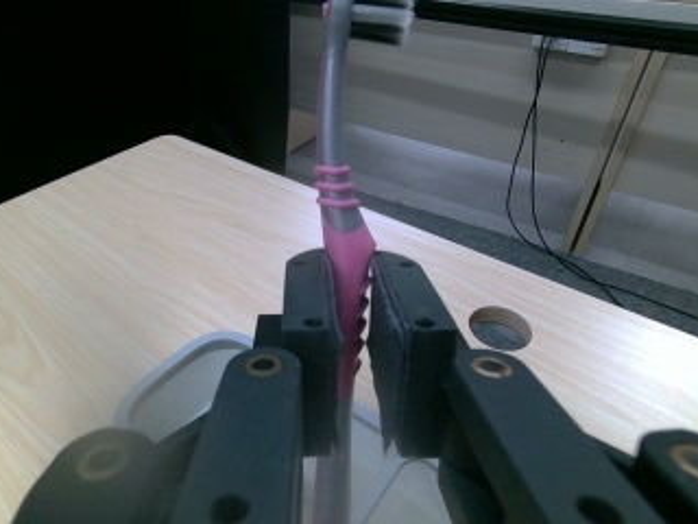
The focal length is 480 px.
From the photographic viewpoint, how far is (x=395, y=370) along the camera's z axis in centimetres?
8.0

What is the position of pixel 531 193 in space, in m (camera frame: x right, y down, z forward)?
(0.547, -0.208, 1.487)

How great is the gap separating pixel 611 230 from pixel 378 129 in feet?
2.57

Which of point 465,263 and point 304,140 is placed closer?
point 465,263

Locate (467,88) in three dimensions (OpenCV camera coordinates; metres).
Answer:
(0.339, -0.500, 1.398)

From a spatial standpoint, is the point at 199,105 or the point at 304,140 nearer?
the point at 199,105

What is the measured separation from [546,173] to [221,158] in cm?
108.3

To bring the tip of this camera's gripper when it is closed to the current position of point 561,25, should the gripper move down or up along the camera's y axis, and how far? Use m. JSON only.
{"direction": "up", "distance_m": 0.425}

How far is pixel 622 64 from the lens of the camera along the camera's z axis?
1168 mm

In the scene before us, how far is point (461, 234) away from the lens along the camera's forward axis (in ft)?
5.31

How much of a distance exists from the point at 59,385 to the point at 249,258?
19.9 centimetres

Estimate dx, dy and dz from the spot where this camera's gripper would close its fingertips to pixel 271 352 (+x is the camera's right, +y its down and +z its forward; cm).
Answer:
(-1.1, 0.8, -4.0)

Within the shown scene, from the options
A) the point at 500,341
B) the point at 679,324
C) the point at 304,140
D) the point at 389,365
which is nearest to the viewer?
the point at 389,365

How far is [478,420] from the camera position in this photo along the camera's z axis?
2.49 inches

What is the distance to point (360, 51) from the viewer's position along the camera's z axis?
1.52m

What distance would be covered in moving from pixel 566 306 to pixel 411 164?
1311 mm

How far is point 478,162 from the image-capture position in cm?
152.6

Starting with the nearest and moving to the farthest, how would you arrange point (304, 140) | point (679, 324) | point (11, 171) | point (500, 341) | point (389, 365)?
1. point (389, 365)
2. point (500, 341)
3. point (11, 171)
4. point (679, 324)
5. point (304, 140)

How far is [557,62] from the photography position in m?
1.24

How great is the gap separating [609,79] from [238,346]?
127.4 centimetres

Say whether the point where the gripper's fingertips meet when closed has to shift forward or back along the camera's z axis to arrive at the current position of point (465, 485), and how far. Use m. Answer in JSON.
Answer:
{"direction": "back", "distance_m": 0.041}

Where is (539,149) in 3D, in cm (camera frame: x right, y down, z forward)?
(53.5, -31.8, 138.8)

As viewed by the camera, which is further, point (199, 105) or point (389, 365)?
point (199, 105)

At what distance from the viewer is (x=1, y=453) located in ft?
0.98

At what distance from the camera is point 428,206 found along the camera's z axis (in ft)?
5.64

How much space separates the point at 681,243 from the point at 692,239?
27mm

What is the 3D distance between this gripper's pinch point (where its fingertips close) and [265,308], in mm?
312
